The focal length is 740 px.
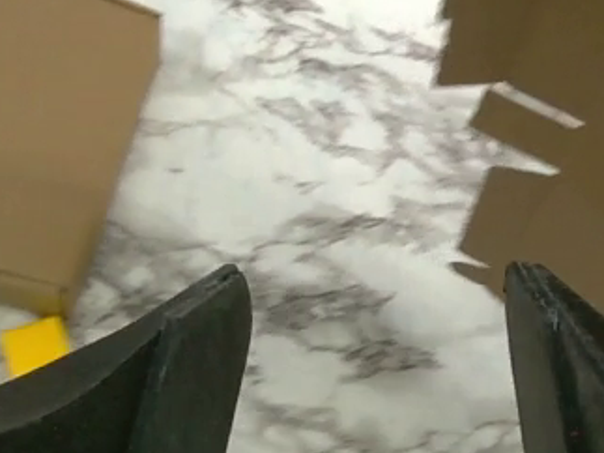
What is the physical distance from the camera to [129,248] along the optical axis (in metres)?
0.454

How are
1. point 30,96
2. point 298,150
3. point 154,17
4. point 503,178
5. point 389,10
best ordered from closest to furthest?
point 503,178 → point 30,96 → point 154,17 → point 298,150 → point 389,10

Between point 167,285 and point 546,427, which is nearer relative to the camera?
point 546,427

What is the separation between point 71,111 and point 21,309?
109mm

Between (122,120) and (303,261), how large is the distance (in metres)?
0.144

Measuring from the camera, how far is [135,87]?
0.433 meters

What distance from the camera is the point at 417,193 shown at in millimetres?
532

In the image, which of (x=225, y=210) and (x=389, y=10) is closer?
(x=225, y=210)

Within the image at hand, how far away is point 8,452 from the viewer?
0.215 ft

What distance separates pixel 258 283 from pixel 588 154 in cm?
25.0

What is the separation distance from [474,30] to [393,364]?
0.284 metres

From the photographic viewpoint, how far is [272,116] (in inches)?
20.23

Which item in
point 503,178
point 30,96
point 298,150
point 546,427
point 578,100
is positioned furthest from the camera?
point 298,150

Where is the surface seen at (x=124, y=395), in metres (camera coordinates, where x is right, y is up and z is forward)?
(-0.020, -0.019, 0.089)

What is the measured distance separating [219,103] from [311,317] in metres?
0.156

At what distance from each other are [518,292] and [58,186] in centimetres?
31.8

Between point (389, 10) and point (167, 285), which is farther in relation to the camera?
point (389, 10)

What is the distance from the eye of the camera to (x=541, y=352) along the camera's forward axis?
110 mm

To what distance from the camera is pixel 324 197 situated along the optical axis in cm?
50.6

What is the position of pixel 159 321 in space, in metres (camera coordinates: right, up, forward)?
(-0.020, -0.014, 0.113)

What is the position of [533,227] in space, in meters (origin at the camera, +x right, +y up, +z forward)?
(0.106, -0.001, 0.325)

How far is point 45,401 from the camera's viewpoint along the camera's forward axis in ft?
0.277

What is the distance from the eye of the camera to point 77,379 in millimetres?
92
